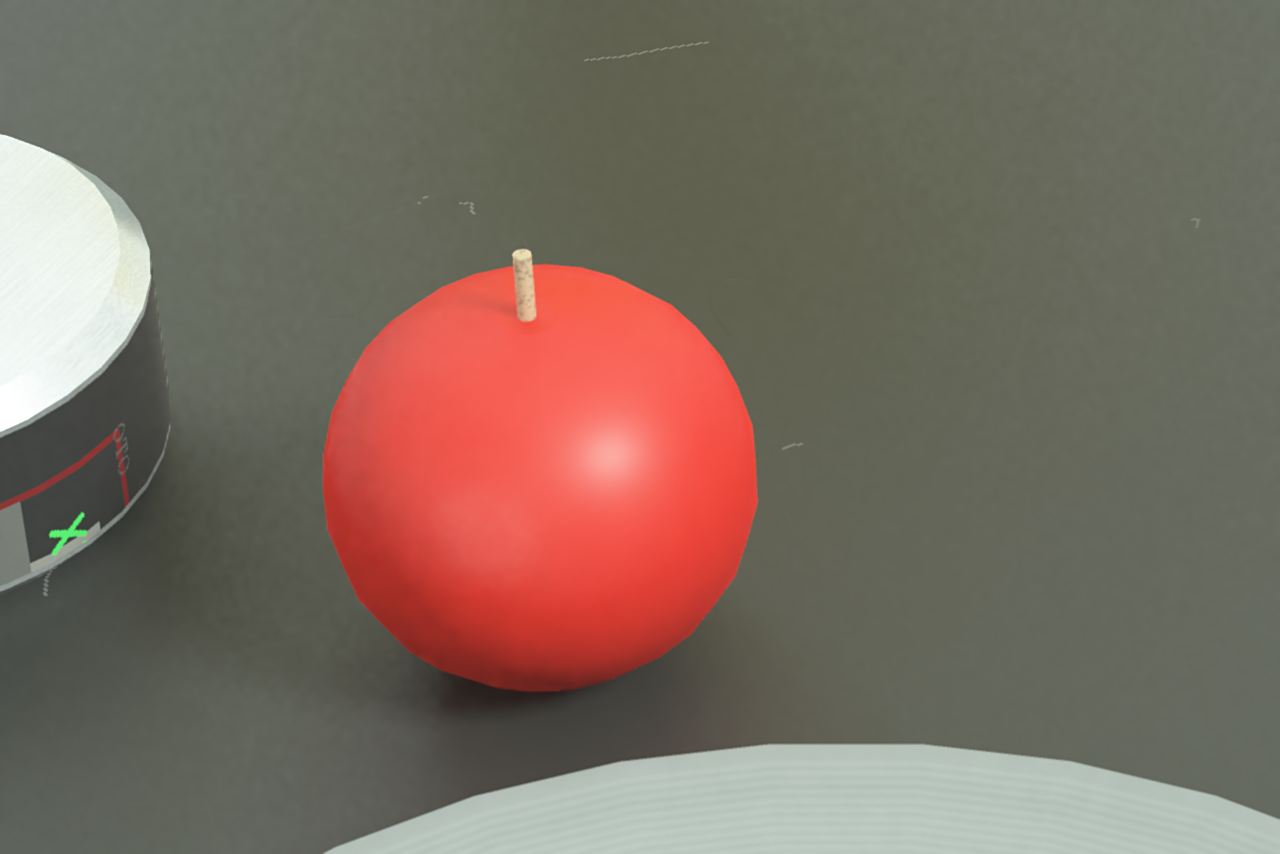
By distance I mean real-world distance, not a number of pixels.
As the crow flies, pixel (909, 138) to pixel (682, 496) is 14.9 cm.
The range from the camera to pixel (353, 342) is 77.0 cm.
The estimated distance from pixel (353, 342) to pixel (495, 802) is 13.5 cm.
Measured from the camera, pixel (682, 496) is 67.3 cm away.
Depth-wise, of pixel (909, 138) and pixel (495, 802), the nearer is pixel (495, 802).
